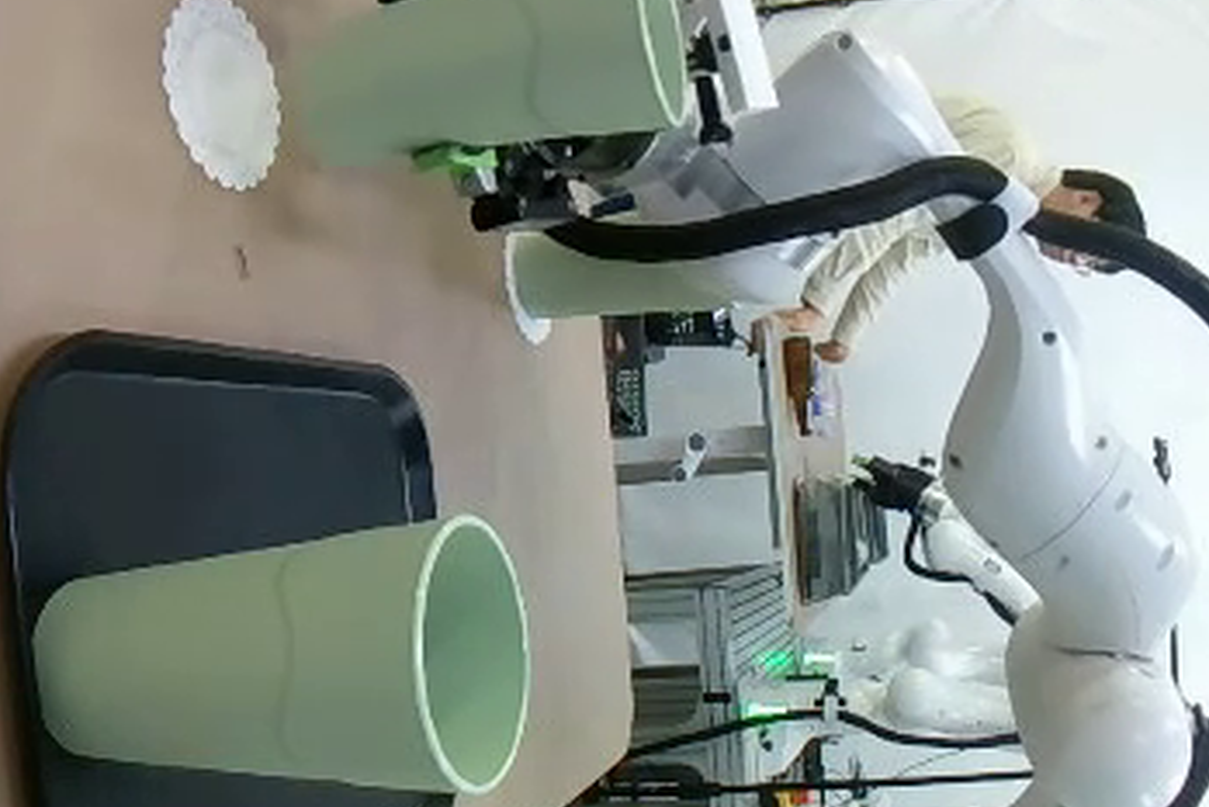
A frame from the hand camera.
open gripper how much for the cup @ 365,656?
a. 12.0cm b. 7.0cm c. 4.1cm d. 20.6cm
b

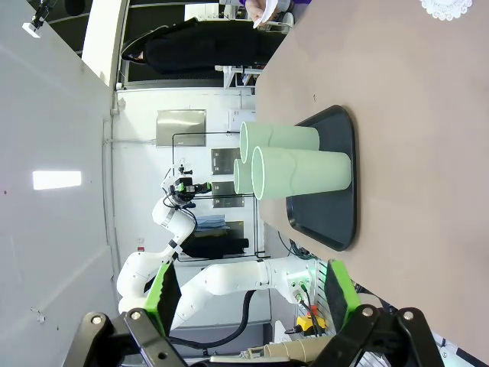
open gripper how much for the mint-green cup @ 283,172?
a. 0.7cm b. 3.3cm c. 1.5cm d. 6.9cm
d

